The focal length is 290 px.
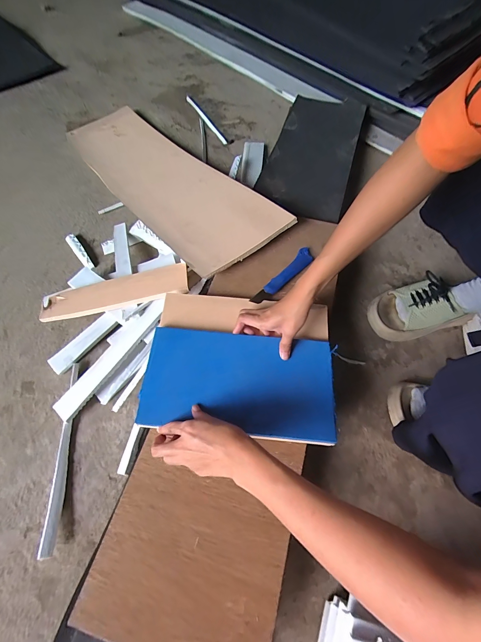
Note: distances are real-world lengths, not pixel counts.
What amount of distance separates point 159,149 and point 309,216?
0.46 m

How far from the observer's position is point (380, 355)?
0.55m

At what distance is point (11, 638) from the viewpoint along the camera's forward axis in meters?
0.38

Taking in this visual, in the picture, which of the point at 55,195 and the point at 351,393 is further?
the point at 55,195

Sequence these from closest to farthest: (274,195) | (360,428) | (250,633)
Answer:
(250,633)
(360,428)
(274,195)

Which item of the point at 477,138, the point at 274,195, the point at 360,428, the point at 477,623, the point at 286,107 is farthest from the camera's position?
the point at 286,107

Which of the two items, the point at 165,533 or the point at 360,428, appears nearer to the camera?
the point at 165,533

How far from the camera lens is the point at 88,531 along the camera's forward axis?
0.43m

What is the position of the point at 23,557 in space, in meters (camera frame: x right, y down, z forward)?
(-0.309, 0.336, 0.415)

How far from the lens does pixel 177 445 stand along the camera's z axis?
36.0cm

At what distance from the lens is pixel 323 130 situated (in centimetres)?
80.9

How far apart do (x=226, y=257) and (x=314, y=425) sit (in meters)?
0.33

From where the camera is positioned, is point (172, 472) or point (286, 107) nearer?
point (172, 472)

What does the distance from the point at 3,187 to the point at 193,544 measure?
939mm

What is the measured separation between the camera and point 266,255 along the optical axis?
1.886ft

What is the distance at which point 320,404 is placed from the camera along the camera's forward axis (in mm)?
432

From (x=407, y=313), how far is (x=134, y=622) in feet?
1.94

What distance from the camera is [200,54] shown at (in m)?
1.22

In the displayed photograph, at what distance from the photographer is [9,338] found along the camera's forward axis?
22.35 inches

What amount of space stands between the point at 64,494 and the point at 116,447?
0.310 feet

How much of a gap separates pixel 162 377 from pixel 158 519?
0.602ft

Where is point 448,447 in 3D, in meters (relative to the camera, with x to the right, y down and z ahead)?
(0.161, 0.099, 0.227)

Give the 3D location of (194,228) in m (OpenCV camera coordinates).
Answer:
(-0.097, -0.193, 0.609)
